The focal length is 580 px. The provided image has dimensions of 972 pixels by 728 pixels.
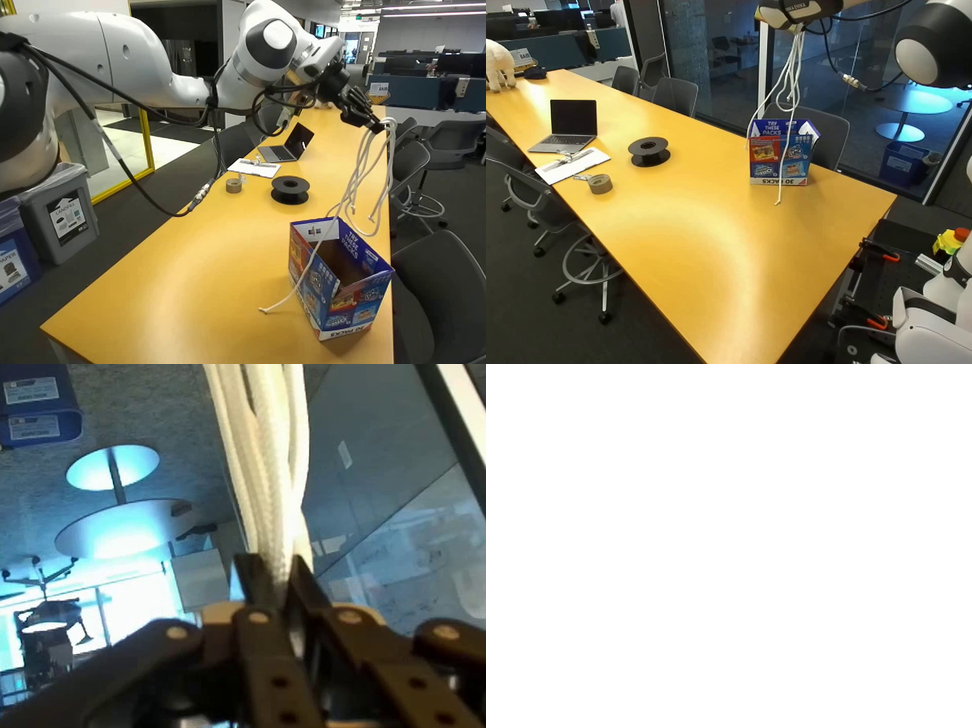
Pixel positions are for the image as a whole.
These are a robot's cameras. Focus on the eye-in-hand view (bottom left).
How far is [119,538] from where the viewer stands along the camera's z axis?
3513 millimetres

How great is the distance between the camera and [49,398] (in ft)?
7.135

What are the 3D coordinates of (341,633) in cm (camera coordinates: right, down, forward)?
(2.0, 1.9, 13.0)

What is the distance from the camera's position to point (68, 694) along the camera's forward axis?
0.099m

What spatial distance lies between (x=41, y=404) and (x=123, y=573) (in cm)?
297.8

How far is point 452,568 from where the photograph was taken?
2737mm

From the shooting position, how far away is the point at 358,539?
11.496 ft

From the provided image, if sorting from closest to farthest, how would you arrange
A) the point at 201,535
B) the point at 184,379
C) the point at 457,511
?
1. the point at 457,511
2. the point at 184,379
3. the point at 201,535

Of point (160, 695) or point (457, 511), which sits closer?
point (160, 695)

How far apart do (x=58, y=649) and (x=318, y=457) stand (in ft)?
7.934

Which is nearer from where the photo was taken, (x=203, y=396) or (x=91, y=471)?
(x=203, y=396)

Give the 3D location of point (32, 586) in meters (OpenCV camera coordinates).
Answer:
(-1.679, 0.328, 4.506)

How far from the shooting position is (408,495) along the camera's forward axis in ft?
9.538

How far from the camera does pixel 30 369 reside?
2197 millimetres

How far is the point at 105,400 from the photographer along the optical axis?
2.838 m

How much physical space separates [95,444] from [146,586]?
6.804 ft

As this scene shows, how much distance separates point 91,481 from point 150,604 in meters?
1.691
